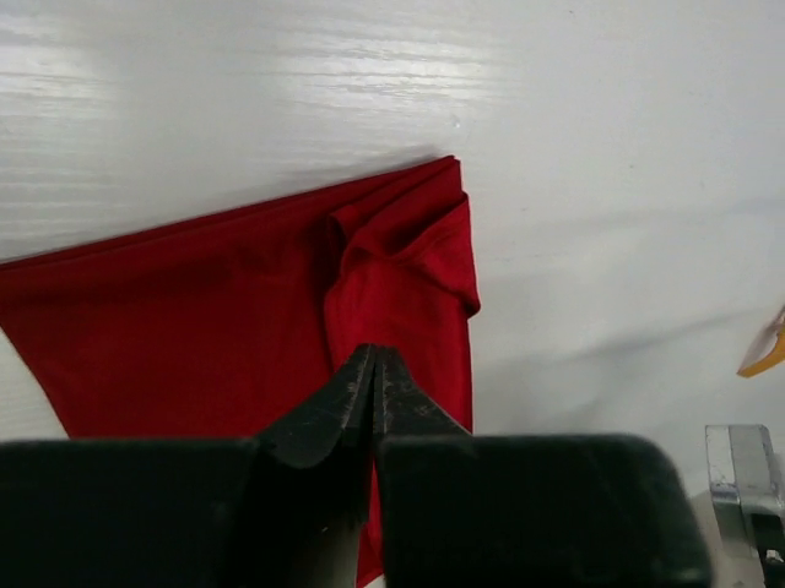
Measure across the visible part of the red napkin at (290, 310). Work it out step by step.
Actual size: about 18.2 cm
Edge pixels: (12, 341), (475, 290)
Size in the image = sqrt((475 - 12)^2 + (341 - 290)^2) = 466 px
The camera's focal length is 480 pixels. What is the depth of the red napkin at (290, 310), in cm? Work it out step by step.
Distance = focal length * actual size / size in the image = 480 * 18.2 / 466 = 18.7 cm
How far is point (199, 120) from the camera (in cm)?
16.0
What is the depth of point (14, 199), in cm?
14.8
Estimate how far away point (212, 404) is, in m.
0.201
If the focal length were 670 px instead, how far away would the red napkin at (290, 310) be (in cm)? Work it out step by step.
Distance = focal length * actual size / size in the image = 670 * 18.2 / 466 = 26.2 cm
